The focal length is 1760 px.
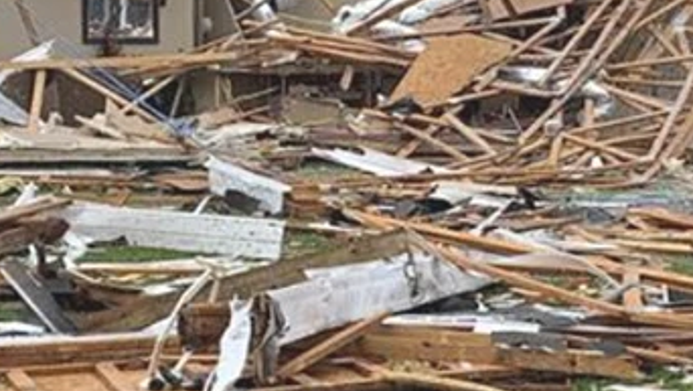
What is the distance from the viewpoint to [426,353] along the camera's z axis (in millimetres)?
7488

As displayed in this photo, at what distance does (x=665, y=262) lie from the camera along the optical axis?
36.4ft

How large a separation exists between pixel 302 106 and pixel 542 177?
679 centimetres

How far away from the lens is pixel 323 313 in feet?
24.3

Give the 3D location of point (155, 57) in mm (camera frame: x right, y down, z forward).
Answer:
(-2664, -1917, 24422)

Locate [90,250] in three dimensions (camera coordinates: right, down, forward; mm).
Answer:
(-1703, 364, 11661)

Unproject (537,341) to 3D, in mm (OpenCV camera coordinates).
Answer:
(831, 633, 7613)

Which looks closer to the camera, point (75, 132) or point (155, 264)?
point (155, 264)

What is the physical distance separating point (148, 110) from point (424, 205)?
896cm

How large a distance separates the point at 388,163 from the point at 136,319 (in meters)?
10.6

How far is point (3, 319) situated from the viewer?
8.86 metres

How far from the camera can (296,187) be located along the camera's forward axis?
1471cm

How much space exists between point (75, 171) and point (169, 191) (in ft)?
8.15

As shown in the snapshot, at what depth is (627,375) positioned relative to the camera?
7.52m

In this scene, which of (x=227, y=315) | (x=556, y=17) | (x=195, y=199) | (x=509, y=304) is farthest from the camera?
(x=556, y=17)

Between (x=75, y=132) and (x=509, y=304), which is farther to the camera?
(x=75, y=132)

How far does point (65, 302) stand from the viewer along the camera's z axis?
8685 mm

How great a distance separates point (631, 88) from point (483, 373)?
14024mm

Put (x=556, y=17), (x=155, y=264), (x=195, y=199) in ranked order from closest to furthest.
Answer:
(x=155, y=264), (x=195, y=199), (x=556, y=17)

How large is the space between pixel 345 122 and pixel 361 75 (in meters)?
1.76

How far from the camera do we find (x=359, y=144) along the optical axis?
779 inches

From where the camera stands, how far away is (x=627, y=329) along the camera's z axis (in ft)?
26.9

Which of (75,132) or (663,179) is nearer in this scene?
(663,179)
